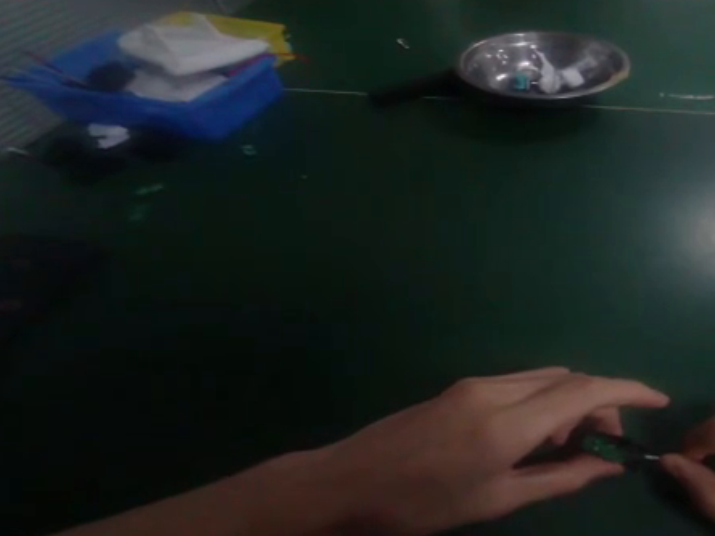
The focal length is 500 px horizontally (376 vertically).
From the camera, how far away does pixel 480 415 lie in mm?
229

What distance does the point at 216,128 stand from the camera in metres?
0.58

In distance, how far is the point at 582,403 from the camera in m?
0.22

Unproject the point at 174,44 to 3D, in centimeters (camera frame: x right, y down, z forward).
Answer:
(-17.5, -30.2, 56.9)

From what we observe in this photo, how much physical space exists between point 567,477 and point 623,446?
0.04 metres

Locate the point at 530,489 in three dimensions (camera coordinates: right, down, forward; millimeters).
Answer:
(82, 140, 244)

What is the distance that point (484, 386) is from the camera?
25.1 cm

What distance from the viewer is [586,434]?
0.26 m

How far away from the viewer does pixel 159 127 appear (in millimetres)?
581

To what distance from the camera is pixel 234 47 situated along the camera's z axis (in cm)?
56.0

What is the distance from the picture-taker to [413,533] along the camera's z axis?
241 millimetres

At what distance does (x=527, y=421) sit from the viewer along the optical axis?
0.725 feet

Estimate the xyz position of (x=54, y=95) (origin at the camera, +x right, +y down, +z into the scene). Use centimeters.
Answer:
(-27.8, -23.1, 60.4)
